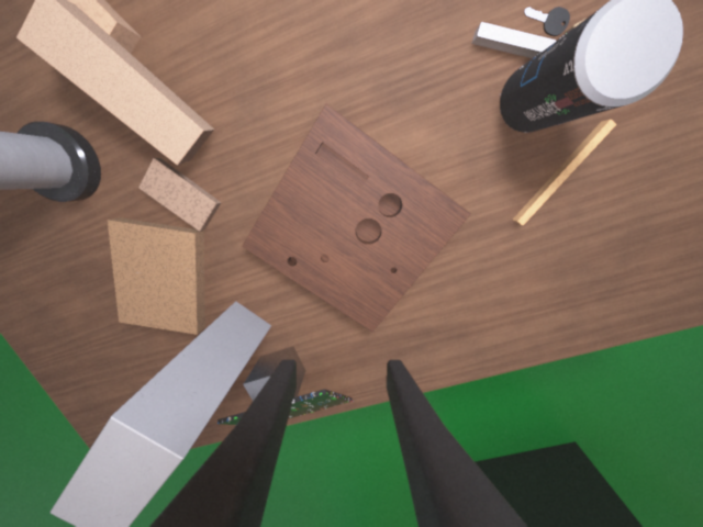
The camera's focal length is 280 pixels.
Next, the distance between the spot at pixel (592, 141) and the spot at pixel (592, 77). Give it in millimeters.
142 mm
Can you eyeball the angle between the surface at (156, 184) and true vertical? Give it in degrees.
90°
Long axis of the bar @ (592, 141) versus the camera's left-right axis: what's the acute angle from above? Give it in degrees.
54°
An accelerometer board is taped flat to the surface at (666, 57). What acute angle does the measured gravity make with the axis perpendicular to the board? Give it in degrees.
0°
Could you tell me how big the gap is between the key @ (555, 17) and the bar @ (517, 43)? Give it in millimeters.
11 mm
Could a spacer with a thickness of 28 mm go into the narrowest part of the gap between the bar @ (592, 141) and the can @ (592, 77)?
yes
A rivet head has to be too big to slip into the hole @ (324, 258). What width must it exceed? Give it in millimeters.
11 mm
